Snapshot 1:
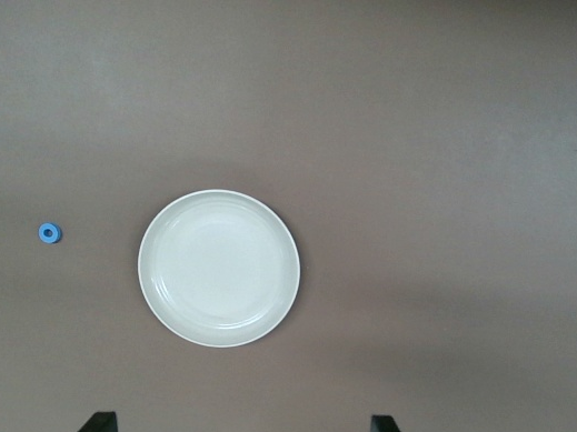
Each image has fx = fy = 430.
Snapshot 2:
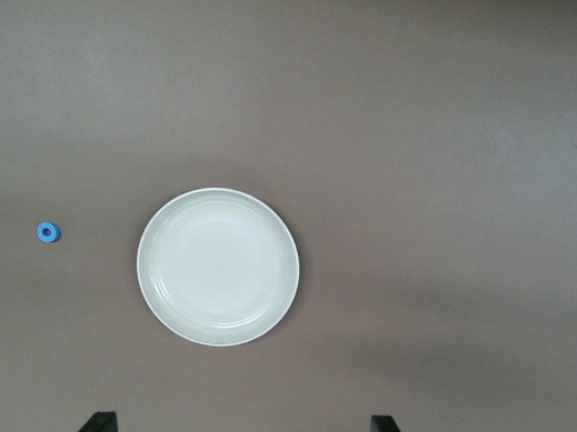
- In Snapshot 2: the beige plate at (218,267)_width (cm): 20.1
